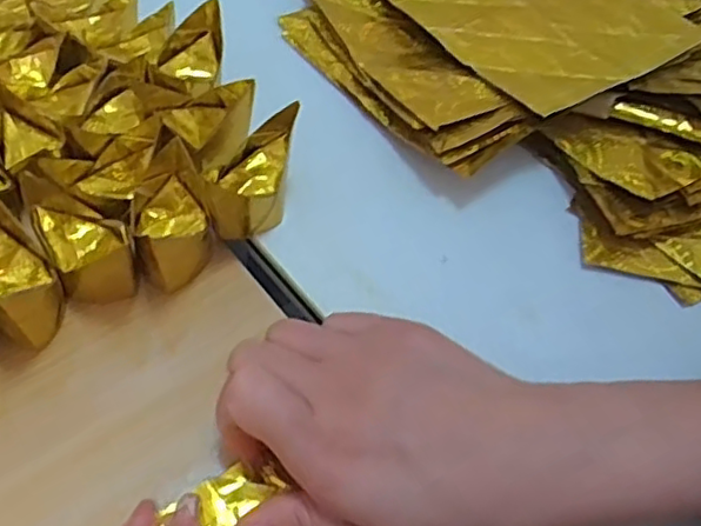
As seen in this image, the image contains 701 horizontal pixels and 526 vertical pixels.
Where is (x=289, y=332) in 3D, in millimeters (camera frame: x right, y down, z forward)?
(-24, 27, 283)

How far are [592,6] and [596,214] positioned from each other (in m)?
0.127

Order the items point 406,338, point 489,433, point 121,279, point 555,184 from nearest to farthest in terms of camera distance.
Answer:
point 489,433, point 406,338, point 121,279, point 555,184

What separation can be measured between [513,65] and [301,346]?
20.2cm

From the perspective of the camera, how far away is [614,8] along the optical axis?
0.399 meters

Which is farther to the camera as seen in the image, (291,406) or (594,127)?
(594,127)

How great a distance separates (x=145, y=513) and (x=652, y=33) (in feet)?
1.104

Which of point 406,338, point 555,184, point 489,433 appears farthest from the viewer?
point 555,184

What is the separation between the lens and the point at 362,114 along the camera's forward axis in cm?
38.1

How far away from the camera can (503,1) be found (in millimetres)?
402

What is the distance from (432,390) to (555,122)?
0.189m

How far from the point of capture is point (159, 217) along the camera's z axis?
1.046 ft

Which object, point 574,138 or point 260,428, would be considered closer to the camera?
point 260,428

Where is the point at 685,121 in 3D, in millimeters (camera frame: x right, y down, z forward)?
(163, -69, 370)

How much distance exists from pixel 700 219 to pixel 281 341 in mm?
210

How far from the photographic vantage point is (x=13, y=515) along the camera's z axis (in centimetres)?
26.2

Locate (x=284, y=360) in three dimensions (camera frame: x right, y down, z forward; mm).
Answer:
(-25, 36, 268)

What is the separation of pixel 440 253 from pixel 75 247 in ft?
0.534

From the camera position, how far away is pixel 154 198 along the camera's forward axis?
0.318 metres

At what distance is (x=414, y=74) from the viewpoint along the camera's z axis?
380 millimetres

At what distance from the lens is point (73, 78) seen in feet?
1.169

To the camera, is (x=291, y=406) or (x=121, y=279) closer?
(x=291, y=406)

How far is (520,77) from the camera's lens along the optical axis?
378 millimetres
